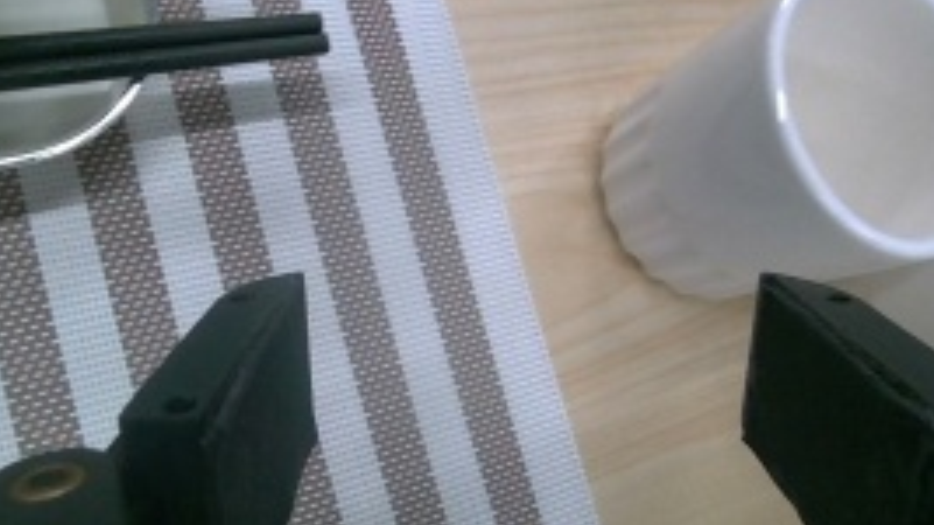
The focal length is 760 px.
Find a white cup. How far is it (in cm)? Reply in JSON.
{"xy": [778, 183], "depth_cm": 14.3}
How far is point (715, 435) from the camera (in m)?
0.203
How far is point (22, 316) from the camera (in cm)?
15.2
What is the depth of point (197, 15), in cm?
17.4
